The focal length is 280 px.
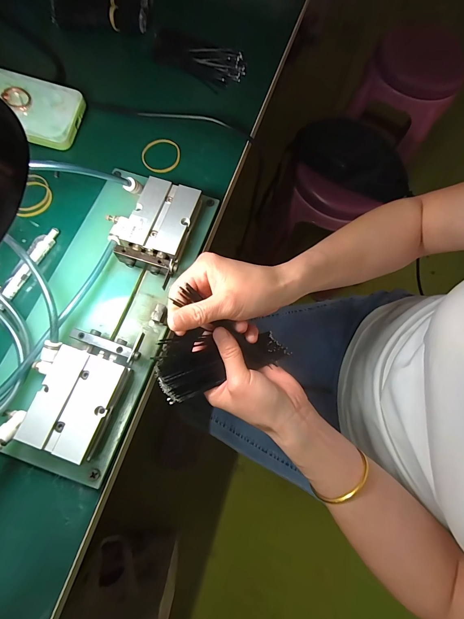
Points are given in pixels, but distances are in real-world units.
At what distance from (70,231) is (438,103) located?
110.6 cm

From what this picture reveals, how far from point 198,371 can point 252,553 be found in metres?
0.939

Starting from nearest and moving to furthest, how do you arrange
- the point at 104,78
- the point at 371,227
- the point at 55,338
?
the point at 55,338
the point at 371,227
the point at 104,78

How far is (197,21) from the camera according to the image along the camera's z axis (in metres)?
0.485

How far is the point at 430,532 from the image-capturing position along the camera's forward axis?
240mm

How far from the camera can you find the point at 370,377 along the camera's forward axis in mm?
355

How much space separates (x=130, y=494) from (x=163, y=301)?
78.7 centimetres

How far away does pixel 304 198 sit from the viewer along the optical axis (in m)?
0.699

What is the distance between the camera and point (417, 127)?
93.2 cm

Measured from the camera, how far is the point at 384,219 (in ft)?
0.978

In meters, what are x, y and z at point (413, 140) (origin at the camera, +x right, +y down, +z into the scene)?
(0.637, -0.590, 0.983)

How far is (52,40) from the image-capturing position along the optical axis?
366mm

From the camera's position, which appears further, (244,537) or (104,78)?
(244,537)

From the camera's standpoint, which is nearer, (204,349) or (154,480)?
(204,349)

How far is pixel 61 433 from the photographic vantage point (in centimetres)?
20.9

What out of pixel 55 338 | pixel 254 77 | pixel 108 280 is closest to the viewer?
pixel 55 338

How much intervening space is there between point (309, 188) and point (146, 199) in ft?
1.758

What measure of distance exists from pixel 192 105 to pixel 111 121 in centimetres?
10.0

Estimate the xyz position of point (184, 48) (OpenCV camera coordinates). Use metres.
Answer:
(-0.062, -0.339, 0.365)

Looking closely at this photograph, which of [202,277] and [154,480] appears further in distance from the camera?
[154,480]

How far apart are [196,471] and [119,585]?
33.7cm

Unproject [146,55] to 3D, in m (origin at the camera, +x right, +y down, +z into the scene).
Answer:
(-0.111, -0.327, 0.362)

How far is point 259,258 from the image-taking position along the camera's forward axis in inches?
39.46
